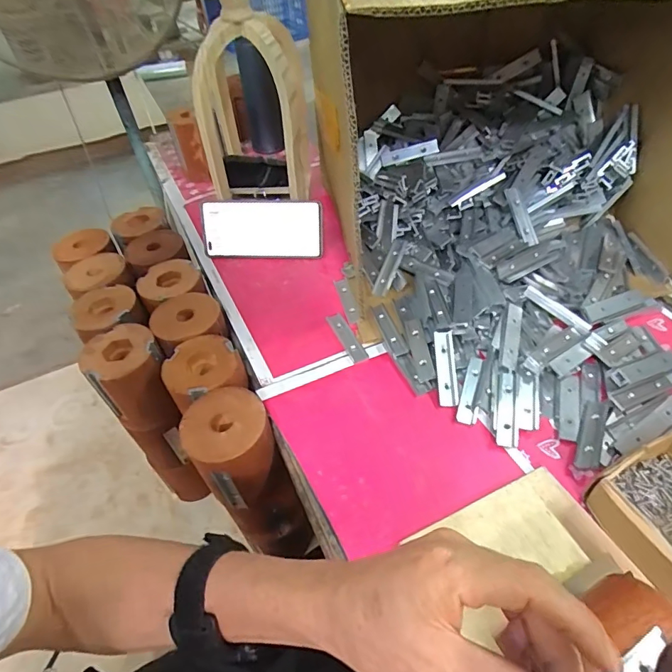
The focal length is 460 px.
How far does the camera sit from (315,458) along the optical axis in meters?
0.416

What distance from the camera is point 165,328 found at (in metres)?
0.511

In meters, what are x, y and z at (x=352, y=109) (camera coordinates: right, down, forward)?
(0.013, -0.171, 0.343)

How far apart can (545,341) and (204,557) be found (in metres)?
0.371

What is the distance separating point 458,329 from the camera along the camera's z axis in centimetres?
48.1

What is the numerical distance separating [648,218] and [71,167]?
2638 mm

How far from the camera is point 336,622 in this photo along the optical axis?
0.231 metres

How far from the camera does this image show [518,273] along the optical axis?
1.770 feet

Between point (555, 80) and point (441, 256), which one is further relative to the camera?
point (555, 80)

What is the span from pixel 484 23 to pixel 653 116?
0.926 ft

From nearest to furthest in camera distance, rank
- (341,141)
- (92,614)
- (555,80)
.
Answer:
(92,614), (341,141), (555,80)

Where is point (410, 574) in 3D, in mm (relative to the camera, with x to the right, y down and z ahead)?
(36, 114, 218)

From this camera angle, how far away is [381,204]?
615mm

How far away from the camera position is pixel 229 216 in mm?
620

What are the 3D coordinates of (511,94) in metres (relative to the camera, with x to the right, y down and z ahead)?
(0.253, -0.347, 0.656)

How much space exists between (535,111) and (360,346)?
447 mm

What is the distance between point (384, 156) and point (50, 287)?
4.830 feet

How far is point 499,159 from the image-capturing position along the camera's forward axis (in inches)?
24.96

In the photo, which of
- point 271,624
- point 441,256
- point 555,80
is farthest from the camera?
point 555,80

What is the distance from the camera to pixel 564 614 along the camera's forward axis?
194 millimetres

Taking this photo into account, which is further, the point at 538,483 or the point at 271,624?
the point at 538,483

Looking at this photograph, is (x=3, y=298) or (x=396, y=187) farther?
(x=3, y=298)

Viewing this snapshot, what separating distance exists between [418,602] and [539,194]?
0.556m
